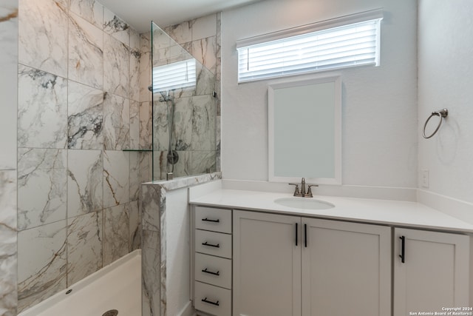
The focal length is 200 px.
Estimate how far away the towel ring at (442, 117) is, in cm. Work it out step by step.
Opposite edges: (444, 108), (424, 138)
Real span: about 21.7 cm
Span in the image = sqrt((444 - 424)^2 + (138 - 108)^2) = 36 px
Depth = focal length * real span / span in the image = 200 * 21.7 / 36 = 120.6 cm
